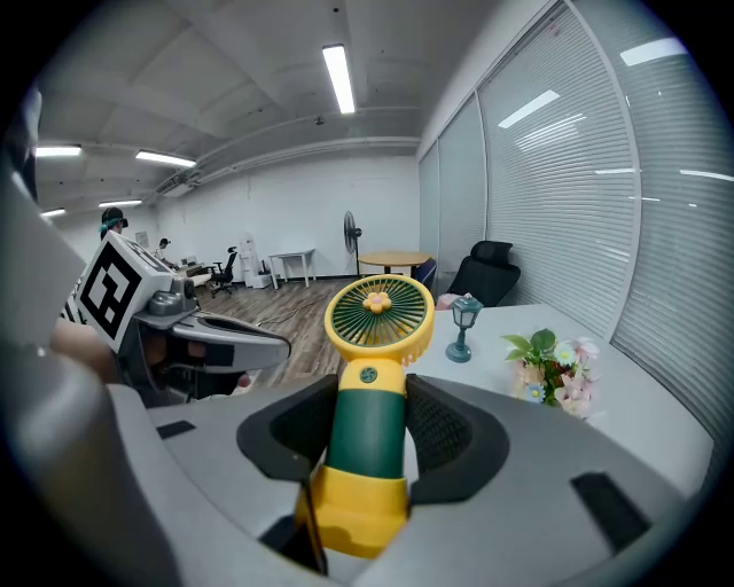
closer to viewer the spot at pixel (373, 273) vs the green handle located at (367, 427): The green handle located at (367, 427)
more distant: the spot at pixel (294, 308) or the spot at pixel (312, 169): The spot at pixel (312, 169)
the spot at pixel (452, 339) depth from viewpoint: 1.7 ft
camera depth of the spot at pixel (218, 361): 0.3 ft
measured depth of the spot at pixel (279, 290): 10.8 ft
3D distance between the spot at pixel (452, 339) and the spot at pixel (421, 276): 3.5 ft
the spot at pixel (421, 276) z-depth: 5.0 ft
